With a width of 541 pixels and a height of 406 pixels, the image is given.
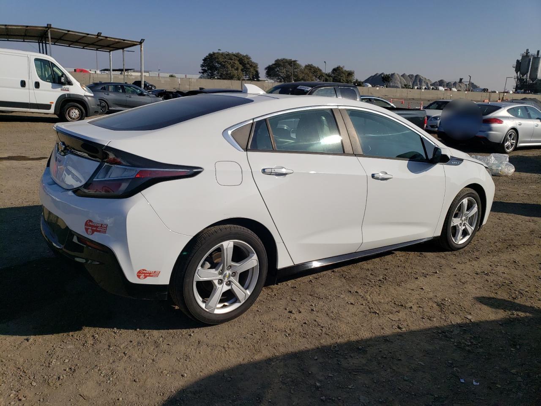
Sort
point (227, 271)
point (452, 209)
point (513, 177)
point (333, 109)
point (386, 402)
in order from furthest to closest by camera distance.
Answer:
point (513, 177)
point (452, 209)
point (333, 109)
point (227, 271)
point (386, 402)

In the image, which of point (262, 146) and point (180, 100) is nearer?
point (262, 146)

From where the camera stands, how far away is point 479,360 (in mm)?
2984

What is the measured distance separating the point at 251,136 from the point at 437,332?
1955mm

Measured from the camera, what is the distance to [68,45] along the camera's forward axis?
26312 millimetres

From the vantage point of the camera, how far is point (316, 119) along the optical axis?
3.73 metres

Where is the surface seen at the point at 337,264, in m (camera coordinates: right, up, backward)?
(0.65, -0.61, -4.48)

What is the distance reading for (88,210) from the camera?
111 inches

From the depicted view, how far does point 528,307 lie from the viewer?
375cm

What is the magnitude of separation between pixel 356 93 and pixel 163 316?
870 centimetres

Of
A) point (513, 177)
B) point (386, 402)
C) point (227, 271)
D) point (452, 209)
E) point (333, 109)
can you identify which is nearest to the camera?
point (386, 402)

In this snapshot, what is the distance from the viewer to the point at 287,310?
3.55 metres

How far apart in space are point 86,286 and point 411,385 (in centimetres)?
257

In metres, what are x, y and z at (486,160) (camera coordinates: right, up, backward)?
(4.72, 0.93, -10.01)

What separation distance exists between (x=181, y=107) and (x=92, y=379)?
6.86 ft

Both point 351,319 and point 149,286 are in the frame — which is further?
point 351,319

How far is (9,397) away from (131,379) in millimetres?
624

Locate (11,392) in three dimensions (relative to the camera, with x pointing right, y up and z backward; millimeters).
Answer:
(-1411, -1030, -2492)

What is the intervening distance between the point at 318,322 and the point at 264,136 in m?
1.43

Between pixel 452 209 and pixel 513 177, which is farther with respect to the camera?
pixel 513 177

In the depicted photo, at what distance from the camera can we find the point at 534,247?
17.0 feet

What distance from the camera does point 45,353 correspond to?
2854 mm

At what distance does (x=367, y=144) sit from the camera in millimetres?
3955
